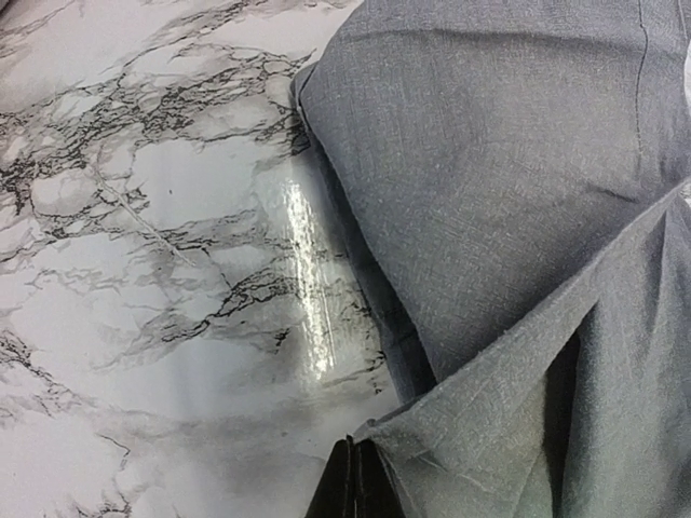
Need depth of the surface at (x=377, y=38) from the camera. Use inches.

4.9 inches

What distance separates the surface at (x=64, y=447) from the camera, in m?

0.111 metres

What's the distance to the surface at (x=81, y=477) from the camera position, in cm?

11.0 centimetres

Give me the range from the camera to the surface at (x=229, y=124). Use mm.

147 millimetres

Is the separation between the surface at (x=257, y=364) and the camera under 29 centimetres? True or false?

True

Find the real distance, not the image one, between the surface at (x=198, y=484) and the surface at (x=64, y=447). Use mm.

65 millimetres

